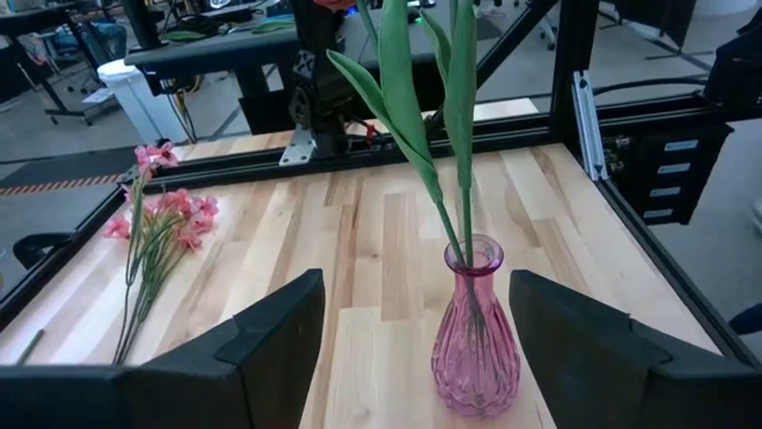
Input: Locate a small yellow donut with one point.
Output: Not in view.
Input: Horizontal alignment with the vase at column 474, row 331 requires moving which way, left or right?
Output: Right.
